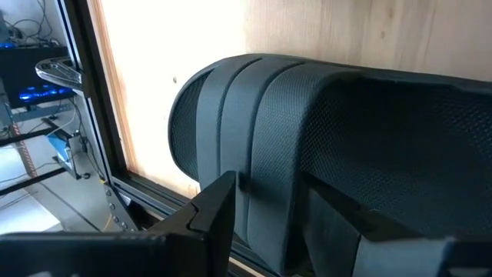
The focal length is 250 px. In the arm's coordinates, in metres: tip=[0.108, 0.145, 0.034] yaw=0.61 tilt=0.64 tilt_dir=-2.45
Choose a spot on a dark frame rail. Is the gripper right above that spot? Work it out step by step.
Dark frame rail: at (108, 154)
Where the gripper would land: (270, 184)
Offset right in the picture ≈ -0.242 m
Offset up in the picture ≈ -0.067 m (measured in the arm's xy plane; from this camera angle, the point appears above the landing spot)
Picture right, in the arm's axes = (cos(yaw), sin(yaw)) = (cos(0.61), sin(0.61)) = (0.820, 0.573)
Picture up, in the arm's axes = (-sin(yaw), cos(yaw)) = (-0.573, 0.820)
Move = offset right · picture right + offset up · picture up = -0.242 · (0.820, 0.573) + (-0.067) · (-0.573, 0.820) = (-0.160, -0.194) m
Goal = tip + move = (0.108, 0.145) + (-0.160, -0.194) = (-0.052, -0.049) m
Distance to move = √((-0.160)² + (-0.194)²) = 0.251 m
Lined up (within 0.02 m)? 0.251 ≥ 0.02, so no
